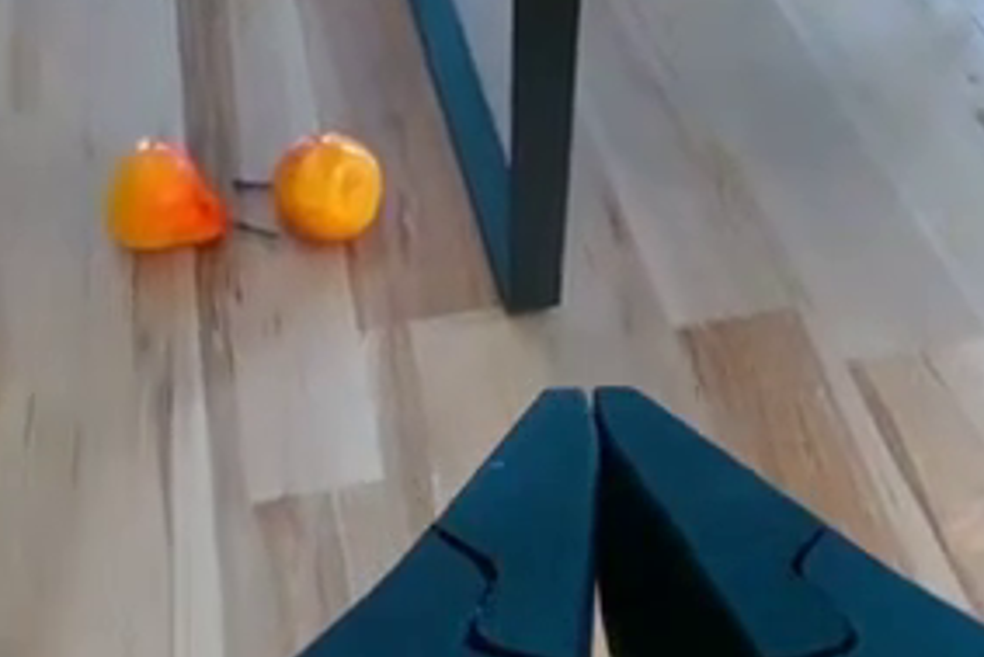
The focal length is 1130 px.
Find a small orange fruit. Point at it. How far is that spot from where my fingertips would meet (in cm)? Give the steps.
Where the fingertips would meet: pixel (608, 425), depth: about 10.9 cm
Small orange fruit: pixel (325, 175), depth: about 32.8 cm
Ahead = object depth - fingertip depth = 32.8 - 10.9 = 21.9 cm
Right of the fingertips: about -6.1 cm
Down from the fingertips: about -3.5 cm
Straight-line distance = sqrt(ahead^2 + right^2 + down^2) = sqrt(21.9^2 + (-6.1)^2 + (-3.5)^2) = 23.0 cm
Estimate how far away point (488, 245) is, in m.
0.340
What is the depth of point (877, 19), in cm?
42.8
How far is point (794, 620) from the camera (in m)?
0.062
